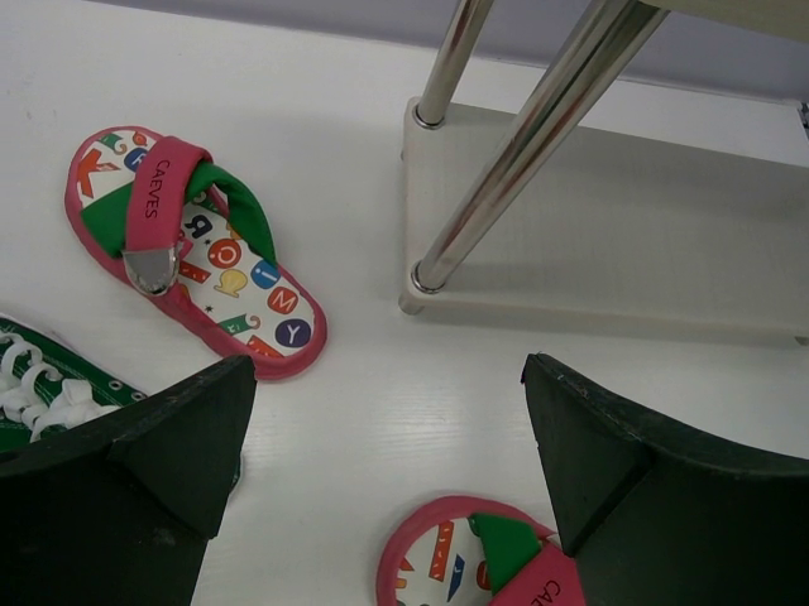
[request] The shelf leg at 613,28 is staying where it is; to get the flip-flop at 192,246 there, must it go farther from the camera or closer to it?
(A) closer
(B) farther
[reply] A
[request] in the frame, does the flip-flop at 192,246 sit left or right of the shelf leg at 613,28?
(A) left
(B) right
[reply] A
[request] To be placed on the flip-flop at 192,246, does the shelf leg at 613,28 have to go down or up in the frame?
(A) up
(B) down
[reply] B
